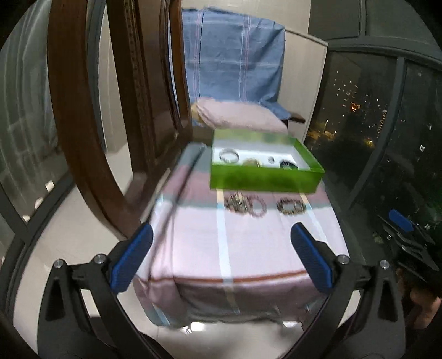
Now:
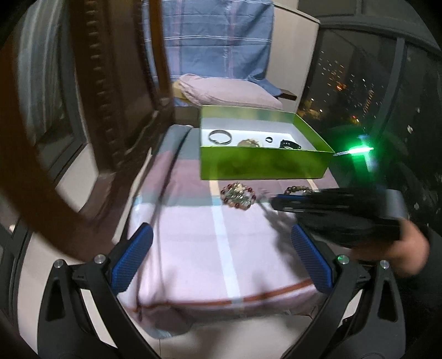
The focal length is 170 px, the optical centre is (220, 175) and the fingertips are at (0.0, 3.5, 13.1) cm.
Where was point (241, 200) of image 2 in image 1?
[240, 206]
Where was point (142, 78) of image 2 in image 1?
[167, 101]
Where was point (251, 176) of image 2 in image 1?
[251, 188]
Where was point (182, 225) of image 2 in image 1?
[191, 221]
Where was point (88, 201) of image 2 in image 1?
[126, 194]
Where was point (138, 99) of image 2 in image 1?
[164, 118]
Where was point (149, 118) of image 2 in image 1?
[172, 137]
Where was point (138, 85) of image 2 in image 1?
[163, 107]
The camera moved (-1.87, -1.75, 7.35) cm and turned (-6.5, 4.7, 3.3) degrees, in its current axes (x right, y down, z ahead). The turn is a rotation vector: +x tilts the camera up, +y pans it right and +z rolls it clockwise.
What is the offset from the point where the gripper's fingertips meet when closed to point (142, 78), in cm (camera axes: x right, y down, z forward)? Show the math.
Match in image 1: (167, 101)
Lens distortion: too large to triangulate
Estimated depth ≈ 22.5 cm
Right of the camera ≈ -12.8 cm
Down from the camera ≈ -16.0 cm
From the fingertips = (right, down, depth) - fingertips = (-12.8, -16.0, 22.5) - (0.0, 3.5, 13.1) = (-12.8, -19.5, 9.4) cm
Between the fingers? no
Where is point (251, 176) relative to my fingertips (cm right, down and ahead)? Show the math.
Match in image 1: (251, 188)
Lens distortion: small
With the camera's turn undone = (251, 188) rotated by (6.5, -4.7, -3.3) degrees = (237, 167)
Parallax in x = 237 - 251 = -14 px
Pixels from centre = 237 - 220 = 17 px
Depth = (focal length · move right - pixels from centre · move ahead) / parallax = (170 · (-1.87) - 17 · 7.35) / (-14) = (-317.9 - 124.95) / (-14) = -442.85 / (-14) = 31.6 cm
Right of the camera = (x - centre x) · depth / focal length = (251 - 220) · 31.6 / 170 = 5.8 cm
Down from the camera = (y - centre y) · depth / focal length = (176 - 175) · 31.6 / 170 = 0.2 cm
From the fingertips = (right, down, depth) - fingertips = (5.8, 0.2, 31.6) - (0.0, 3.5, 13.1) = (5.8, -3.3, 18.5) cm
Between the fingers? no
